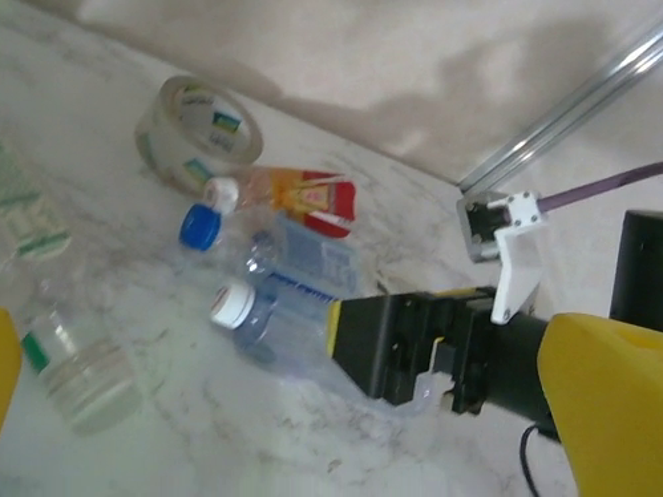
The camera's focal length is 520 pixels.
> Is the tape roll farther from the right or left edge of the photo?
Right.
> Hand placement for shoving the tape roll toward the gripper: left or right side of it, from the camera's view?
Left.
